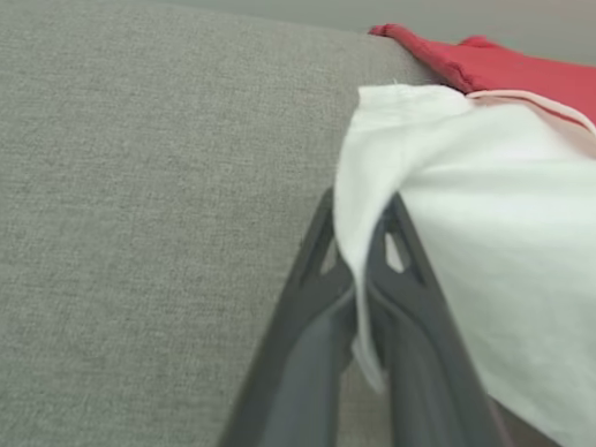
<question>Please estimate how far pixel (89, 217) lies from pixel (85, 15). Measure in centimeters. Digits only.</question>
<answer>16.9</answer>
<question>Need the closer of pixel (8, 104) and pixel (89, 217) to the camera.</question>
<answer>pixel (89, 217)</answer>
<question>quick q: pixel (57, 322) farther from cam than pixel (217, 156)? Reply YES or NO.</question>
<answer>NO</answer>
<question>How far does pixel (187, 437) lie from the point of view of this shot in centimeters? Digits only.</question>
<answer>17.8</answer>
<question>For pixel (85, 15) and pixel (30, 134), which is farther from the camera?</question>
<answer>pixel (85, 15)</answer>
<question>Measure pixel (30, 134) to pixel (57, 322), straight line. Measure in centimeters. Digits only.</question>
<answer>9.9</answer>
<question>Please give distance of pixel (187, 437) from pixel (217, 156). Measure in centimeters. Digits only.</question>
<answer>12.2</answer>
